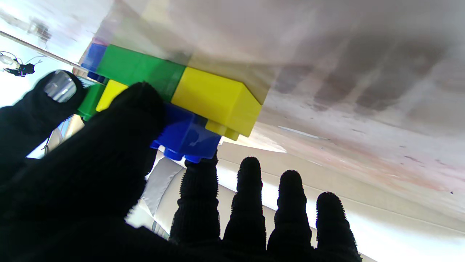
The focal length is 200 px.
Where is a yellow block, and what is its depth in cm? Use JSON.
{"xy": [215, 96], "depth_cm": 8.3}
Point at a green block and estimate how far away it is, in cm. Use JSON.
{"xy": [128, 66], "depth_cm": 10.9}
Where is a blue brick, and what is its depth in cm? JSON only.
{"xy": [186, 139], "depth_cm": 8.4}
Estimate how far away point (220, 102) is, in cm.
8.2
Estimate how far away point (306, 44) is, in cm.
4.1
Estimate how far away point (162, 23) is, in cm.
5.8
